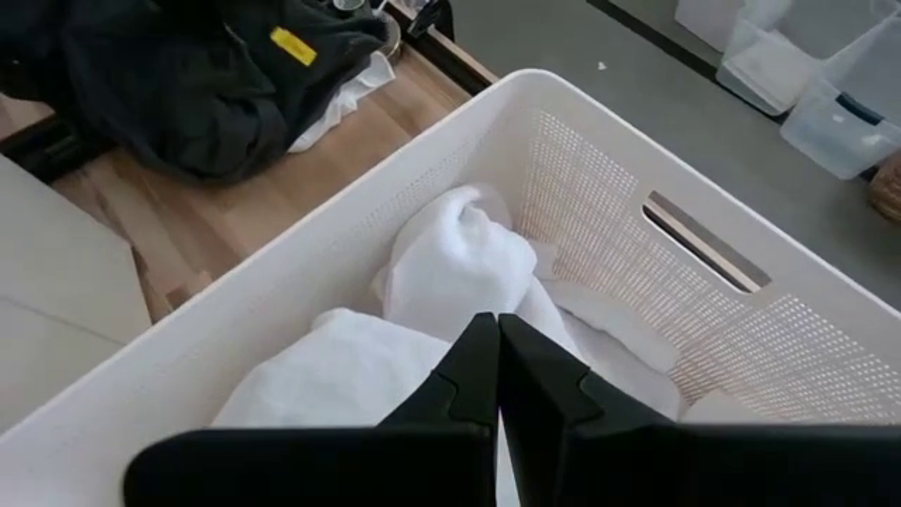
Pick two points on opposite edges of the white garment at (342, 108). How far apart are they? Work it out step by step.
Real size ≈ 15.0 cm
Edges: (301, 151), (388, 61)
Apparent size = √((388 - 301)² + (151 - 61)²) = 125 px
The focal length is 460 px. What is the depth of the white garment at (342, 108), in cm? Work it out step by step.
Depth = focal length · real size / apparent size = 460 · 15.0 / 125 = 55.2 cm
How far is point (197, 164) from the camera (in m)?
0.462
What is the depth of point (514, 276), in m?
0.251
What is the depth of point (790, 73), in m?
1.508
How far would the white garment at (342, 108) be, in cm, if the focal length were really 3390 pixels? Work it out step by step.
Depth = focal length · real size / apparent size = 3390 · 15.0 / 125 = 406.8 cm
